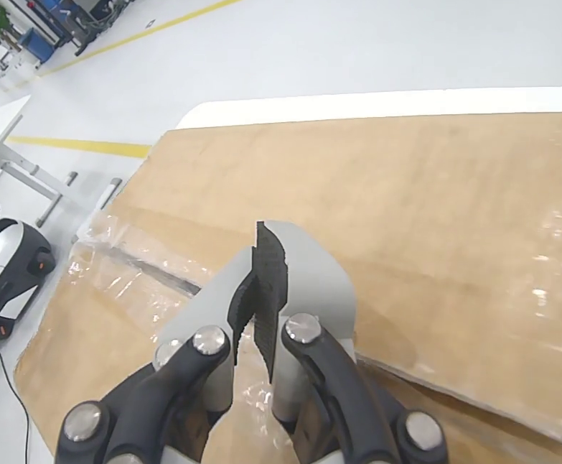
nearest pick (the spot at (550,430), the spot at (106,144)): the spot at (550,430)
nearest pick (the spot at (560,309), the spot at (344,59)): the spot at (560,309)
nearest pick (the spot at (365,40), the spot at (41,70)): the spot at (365,40)
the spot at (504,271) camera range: 0.1 m
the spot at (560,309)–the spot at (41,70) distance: 6.7 m
